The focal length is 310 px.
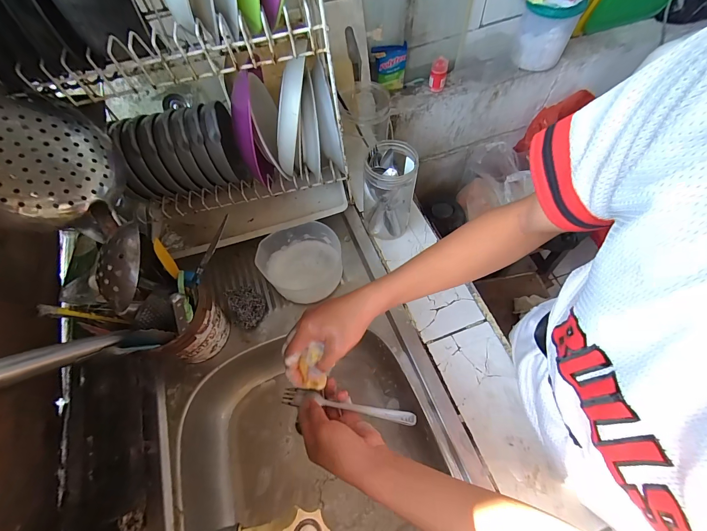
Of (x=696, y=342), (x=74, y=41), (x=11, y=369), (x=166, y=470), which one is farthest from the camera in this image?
(x=166, y=470)

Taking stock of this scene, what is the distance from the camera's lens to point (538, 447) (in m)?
0.456

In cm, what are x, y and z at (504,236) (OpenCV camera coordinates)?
(18.1, -3.5, 37.6)

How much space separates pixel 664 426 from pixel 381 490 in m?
0.244

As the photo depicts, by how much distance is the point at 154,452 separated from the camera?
47.7cm

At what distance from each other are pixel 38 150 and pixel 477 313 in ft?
2.087

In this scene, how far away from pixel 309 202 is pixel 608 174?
51.4 centimetres

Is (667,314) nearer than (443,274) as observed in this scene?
Yes

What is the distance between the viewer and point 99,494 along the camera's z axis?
0.460m

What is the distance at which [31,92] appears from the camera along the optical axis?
0.369 metres

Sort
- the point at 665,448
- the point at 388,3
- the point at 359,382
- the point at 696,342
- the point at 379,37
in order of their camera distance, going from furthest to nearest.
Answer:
the point at 379,37 > the point at 388,3 > the point at 359,382 > the point at 665,448 > the point at 696,342

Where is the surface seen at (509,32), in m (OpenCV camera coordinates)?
(0.451, -0.673, 0.909)

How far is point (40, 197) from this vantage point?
334 millimetres

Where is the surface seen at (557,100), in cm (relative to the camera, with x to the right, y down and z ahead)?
(65.9, -53.5, 101.8)

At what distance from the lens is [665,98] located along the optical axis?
0.664ft

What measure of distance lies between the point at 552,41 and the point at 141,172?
103.5 cm

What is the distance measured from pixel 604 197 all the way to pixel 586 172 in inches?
1.03

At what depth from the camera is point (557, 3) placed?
0.775 meters

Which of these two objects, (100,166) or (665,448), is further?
(100,166)

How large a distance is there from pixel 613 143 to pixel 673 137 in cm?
6.6

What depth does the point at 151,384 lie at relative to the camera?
522mm

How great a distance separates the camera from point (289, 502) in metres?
0.519
